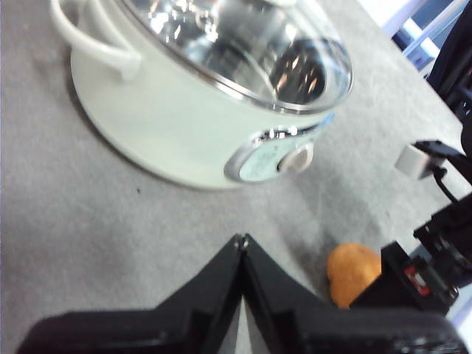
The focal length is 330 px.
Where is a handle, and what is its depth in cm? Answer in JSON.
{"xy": [125, 60], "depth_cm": 22.7}
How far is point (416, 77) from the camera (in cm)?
85.4
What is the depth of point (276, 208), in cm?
38.7
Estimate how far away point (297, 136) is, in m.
0.274
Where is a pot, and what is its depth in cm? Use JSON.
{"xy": [214, 92], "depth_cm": 22.8}
